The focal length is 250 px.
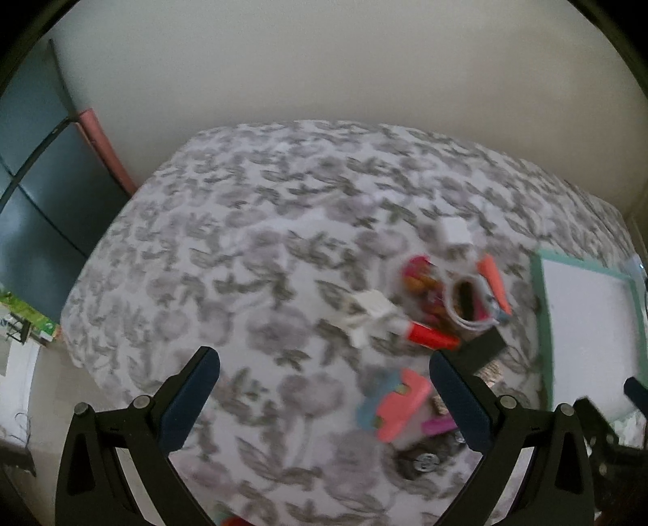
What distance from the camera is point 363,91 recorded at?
0.431 metres

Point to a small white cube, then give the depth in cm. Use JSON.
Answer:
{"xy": [454, 231], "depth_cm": 26.6}

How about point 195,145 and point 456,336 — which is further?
point 195,145

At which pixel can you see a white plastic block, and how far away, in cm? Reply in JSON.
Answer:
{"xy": [370, 308], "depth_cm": 20.9}

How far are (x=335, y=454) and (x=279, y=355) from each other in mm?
118

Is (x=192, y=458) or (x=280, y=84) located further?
(x=280, y=84)

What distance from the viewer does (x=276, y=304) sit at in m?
0.280

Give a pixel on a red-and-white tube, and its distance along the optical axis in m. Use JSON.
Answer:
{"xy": [429, 336], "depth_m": 0.217}

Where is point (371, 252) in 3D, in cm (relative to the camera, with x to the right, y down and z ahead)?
(5.9, -3.2, 29.7)

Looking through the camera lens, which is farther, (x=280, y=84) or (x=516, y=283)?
(x=280, y=84)

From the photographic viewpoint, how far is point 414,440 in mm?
186

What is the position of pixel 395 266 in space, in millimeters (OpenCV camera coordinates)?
(85, -14, 283)

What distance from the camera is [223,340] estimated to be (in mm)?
266

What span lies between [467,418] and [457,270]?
0.234m

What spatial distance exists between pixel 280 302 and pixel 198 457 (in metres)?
0.209

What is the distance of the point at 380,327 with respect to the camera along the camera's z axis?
0.250 m

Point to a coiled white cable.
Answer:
[465, 304]

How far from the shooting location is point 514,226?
28.2cm

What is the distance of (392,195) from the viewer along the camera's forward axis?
13.38 inches

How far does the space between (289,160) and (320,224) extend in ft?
0.612

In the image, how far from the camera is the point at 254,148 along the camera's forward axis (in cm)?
47.6

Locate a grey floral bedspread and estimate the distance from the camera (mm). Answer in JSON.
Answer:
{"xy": [250, 259], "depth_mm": 317}
